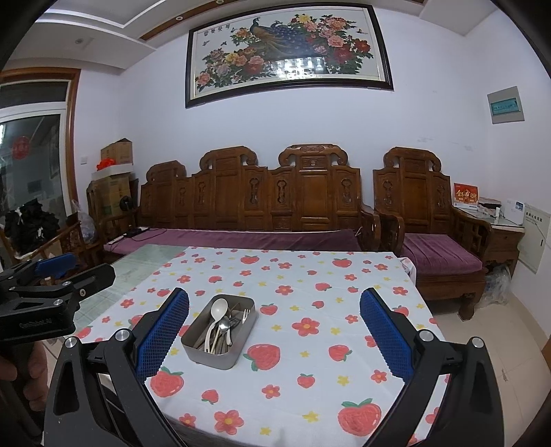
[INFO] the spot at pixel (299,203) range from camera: 1.56 meters
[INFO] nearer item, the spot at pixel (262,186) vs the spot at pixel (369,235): the spot at pixel (369,235)
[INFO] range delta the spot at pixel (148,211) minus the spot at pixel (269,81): 0.50 meters
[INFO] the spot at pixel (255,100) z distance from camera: 1.49 meters
